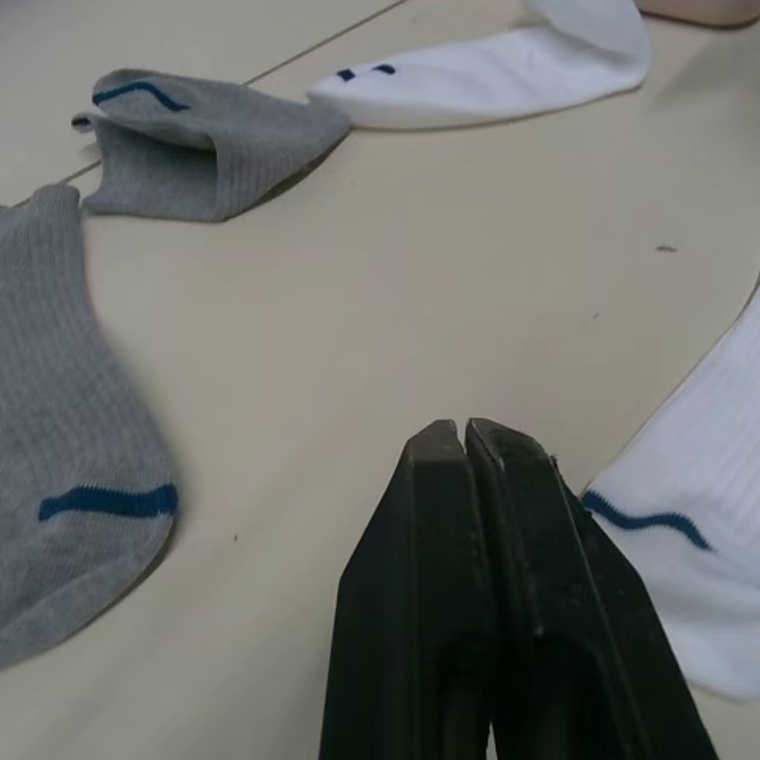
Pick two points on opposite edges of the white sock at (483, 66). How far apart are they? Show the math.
Physical size ≈ 17.5 cm
Edge pixels: (313, 99), (646, 35)
Apparent size = √((646 - 313)² + (99 - 35)²) = 339 px
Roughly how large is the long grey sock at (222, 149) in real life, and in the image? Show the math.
Physical size ≈ 9.5 cm
Edge pixels: (99, 140), (321, 157)
Apparent size = √((321 - 99)² + (157 - 140)²) = 223 px
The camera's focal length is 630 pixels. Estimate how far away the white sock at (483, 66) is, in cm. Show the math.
Distance = focal length × physical size / apparent size = 630 × 17.5 / 339 = 32.5 cm
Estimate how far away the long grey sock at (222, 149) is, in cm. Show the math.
Distance = focal length × physical size / apparent size = 630 × 9.5 / 223 = 26.8 cm
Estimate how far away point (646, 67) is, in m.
0.317
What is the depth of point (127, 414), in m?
0.191
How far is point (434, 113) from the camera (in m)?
0.293
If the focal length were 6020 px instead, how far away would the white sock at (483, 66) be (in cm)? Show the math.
Distance = focal length × physical size / apparent size = 6020 × 17.5 / 339 = 310.8 cm
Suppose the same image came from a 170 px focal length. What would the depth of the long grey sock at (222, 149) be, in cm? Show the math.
Distance = focal length × physical size / apparent size = 170 × 9.5 / 223 = 7.2 cm
